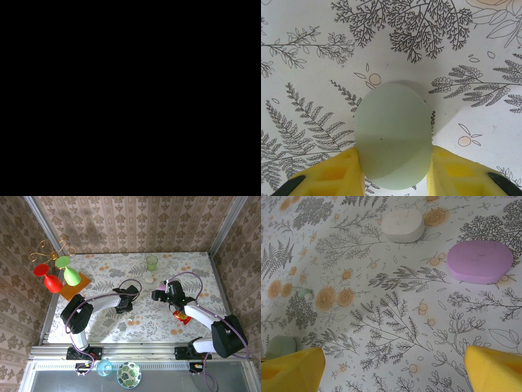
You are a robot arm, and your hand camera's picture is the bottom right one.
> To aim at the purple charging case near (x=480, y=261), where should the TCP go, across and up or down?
Right by 0.085 metres; up by 0.035 metres.
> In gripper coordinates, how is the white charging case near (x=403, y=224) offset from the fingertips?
Right by 0.013 metres; up by 0.066 metres; forward by 0.153 metres.
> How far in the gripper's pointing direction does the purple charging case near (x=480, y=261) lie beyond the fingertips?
0.082 metres.
